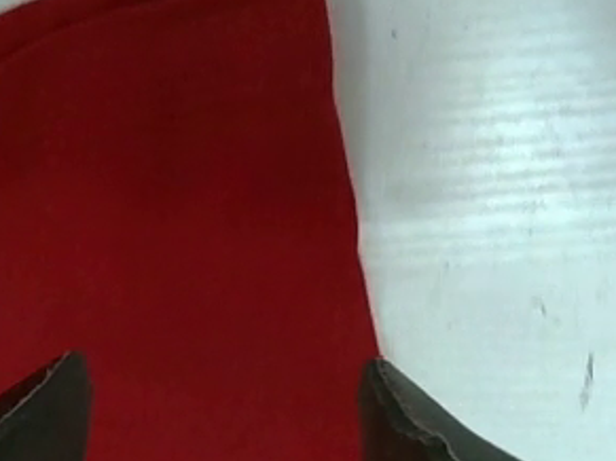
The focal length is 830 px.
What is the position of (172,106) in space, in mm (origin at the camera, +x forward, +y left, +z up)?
(173, 28, 26)

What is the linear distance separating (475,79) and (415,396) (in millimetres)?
75

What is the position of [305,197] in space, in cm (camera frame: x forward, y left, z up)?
(18.1, 0.1, 0.7)

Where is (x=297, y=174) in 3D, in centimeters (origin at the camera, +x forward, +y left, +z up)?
(17.9, 0.2, 1.2)

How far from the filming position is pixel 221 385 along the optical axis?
8.03 inches

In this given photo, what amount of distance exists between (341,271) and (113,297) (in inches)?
2.13

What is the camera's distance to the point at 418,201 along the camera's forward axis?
18.2 centimetres

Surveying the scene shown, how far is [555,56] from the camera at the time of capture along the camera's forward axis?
0.167 m

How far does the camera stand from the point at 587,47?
166 mm

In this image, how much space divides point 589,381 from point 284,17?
11.2 cm

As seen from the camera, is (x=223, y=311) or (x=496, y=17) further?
(x=223, y=311)

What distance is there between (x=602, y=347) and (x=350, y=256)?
2.51 inches

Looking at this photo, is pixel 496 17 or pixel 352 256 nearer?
pixel 496 17

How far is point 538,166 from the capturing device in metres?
0.177

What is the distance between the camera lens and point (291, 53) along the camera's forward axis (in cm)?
16.7

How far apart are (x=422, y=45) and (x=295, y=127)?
0.030 m

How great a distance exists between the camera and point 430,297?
19.2cm

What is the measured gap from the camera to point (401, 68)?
0.170 meters

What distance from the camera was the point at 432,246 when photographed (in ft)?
0.612

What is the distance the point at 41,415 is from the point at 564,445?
0.145 m

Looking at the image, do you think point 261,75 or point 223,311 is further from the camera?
point 223,311
